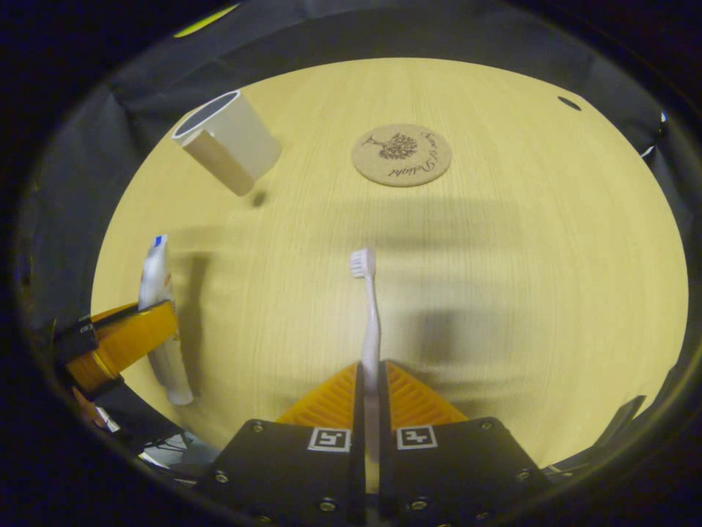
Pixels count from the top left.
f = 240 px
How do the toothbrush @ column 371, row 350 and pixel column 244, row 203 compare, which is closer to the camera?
That's the toothbrush @ column 371, row 350.
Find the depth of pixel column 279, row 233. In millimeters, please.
Maybe 190 mm.
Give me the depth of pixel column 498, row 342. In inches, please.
5 in.
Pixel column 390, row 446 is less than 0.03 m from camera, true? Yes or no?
no
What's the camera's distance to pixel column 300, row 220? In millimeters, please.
Roughly 189 mm.
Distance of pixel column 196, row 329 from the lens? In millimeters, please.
183 mm, roughly.
